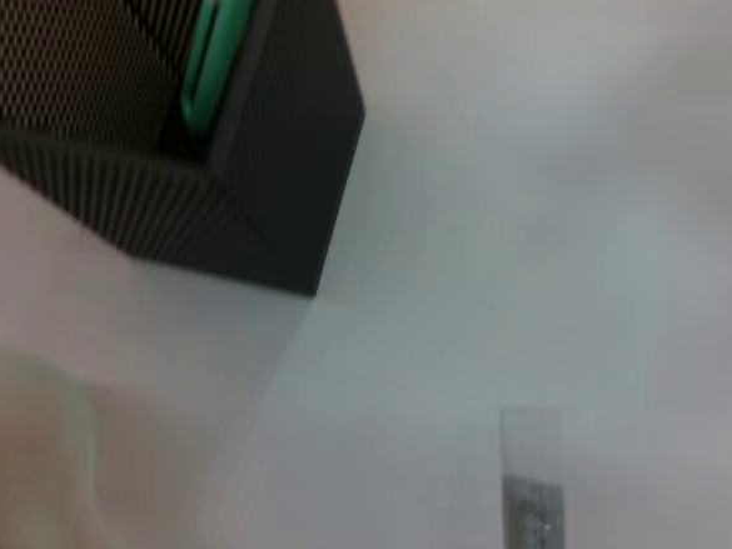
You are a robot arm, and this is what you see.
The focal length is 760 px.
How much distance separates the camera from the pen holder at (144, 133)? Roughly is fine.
~26cm

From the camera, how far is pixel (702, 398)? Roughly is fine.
~23cm

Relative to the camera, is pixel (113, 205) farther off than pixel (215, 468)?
nope

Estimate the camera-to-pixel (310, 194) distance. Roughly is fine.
~23cm

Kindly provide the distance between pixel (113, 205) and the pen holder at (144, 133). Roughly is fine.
~7cm

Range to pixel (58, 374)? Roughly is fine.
~26cm

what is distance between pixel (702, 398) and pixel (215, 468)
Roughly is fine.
~15cm

